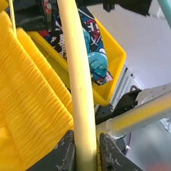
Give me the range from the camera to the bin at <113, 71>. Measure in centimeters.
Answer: The depth is 73.1 centimeters.
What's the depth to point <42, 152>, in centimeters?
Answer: Somewhere near 16.2 centimeters.
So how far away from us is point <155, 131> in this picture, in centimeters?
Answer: Roughly 82.9 centimeters.
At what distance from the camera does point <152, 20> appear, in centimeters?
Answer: The depth is 75.2 centimeters.
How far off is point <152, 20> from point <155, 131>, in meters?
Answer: It comes to 0.357 meters.
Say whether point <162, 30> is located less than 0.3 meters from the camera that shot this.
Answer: no
